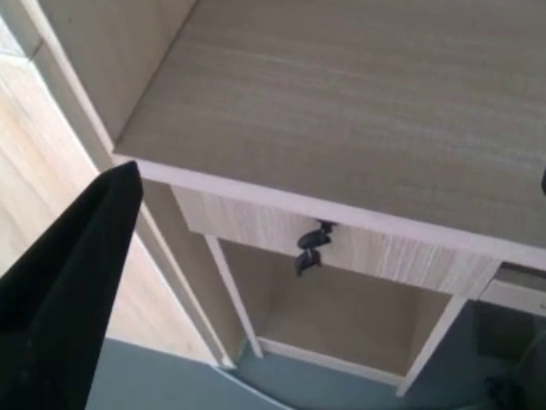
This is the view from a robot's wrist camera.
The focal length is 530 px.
Could you check if the surface at <330, 389> is closer to the camera than 50 centimetres? No
Could you check if the key seen at <313, 239> is closer to the camera than 100 centimetres? Yes
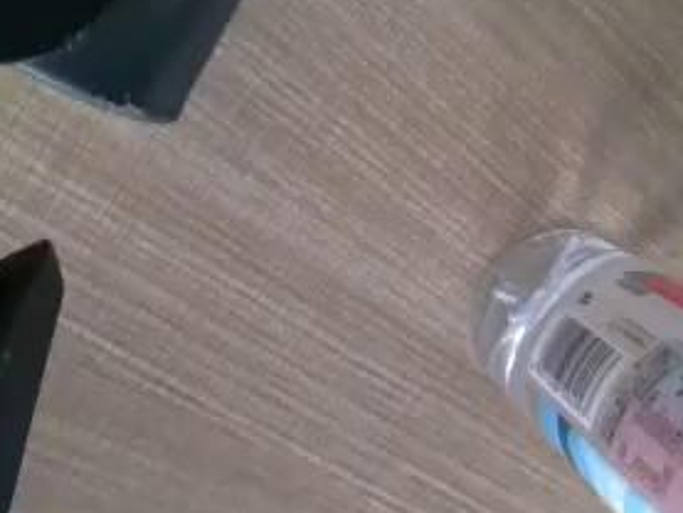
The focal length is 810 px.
Could you check if the bottle seen at <654, 445> is closer to the camera than 10 centimetres? No
Could you check if the surface at <541, 418> is closer to the camera than 53 centimetres? Yes
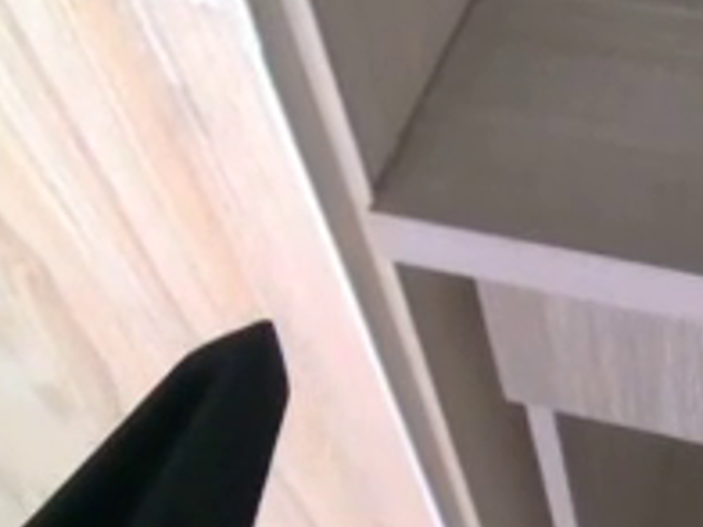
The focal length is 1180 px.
Could you check if the surface at <80, 155> is closer to the camera than 70 centimetres? Yes
Could you check if the surface at <152, 213> is closer to the camera than 20 centimetres? No
